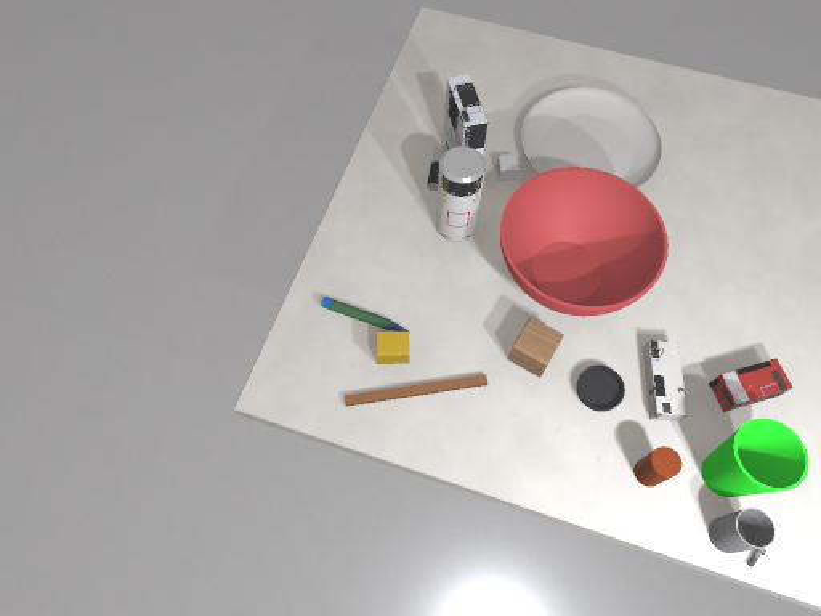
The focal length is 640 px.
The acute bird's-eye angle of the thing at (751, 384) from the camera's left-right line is 16 deg.
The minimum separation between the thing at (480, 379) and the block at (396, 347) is 1.2 inches.
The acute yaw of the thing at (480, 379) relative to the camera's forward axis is 81 deg.
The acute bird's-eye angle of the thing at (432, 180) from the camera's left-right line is 81 deg.
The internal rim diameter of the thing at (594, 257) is 7.3 inches.
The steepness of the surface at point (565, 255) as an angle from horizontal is 0 deg.
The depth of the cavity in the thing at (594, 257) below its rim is 3.4 inches.
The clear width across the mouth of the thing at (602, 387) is 2.1 inches.
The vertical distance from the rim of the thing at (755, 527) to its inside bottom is 2.4 inches.
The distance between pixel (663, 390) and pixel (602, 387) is 2.6 inches.
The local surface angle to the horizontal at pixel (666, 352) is 0 deg.
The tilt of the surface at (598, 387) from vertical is 90 deg.
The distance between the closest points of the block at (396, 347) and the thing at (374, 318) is 0.3 inches.
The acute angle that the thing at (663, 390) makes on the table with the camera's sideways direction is 87 deg.
